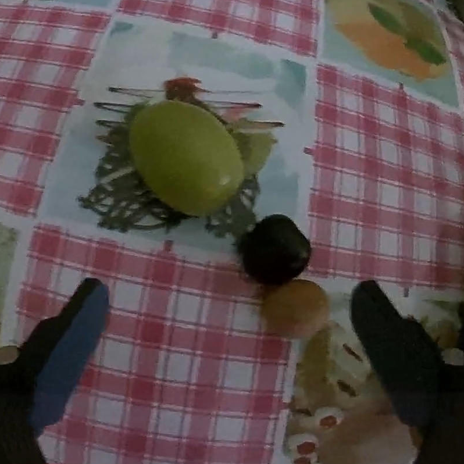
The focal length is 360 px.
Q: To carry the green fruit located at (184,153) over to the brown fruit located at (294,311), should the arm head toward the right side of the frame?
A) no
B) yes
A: B
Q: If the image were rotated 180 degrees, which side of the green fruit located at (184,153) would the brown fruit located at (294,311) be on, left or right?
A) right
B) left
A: B
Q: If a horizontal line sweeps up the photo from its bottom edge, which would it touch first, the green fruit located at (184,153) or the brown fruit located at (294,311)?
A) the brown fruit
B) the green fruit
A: A
